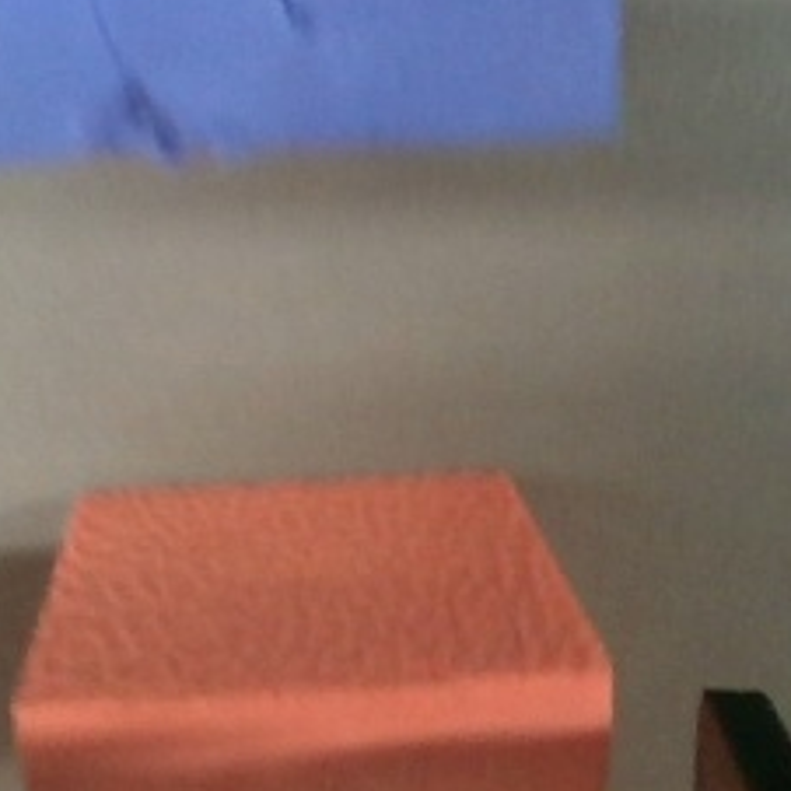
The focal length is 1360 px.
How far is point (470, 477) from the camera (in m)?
0.193
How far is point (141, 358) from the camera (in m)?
0.186
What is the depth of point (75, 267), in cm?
18.3
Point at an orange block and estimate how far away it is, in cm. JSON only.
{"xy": [316, 708], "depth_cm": 13.5}
